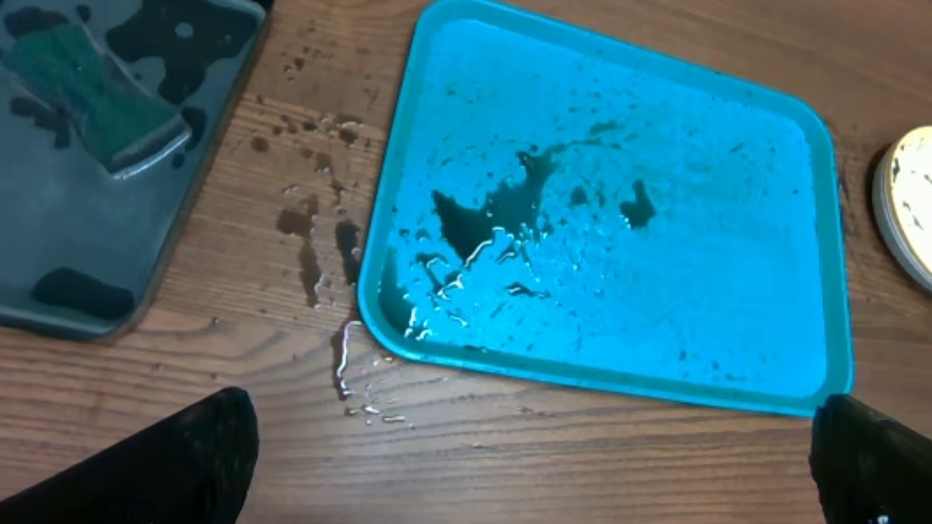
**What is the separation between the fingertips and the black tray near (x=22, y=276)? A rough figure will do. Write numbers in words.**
thirty-eight centimetres

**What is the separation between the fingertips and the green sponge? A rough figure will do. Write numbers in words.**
forty-one centimetres

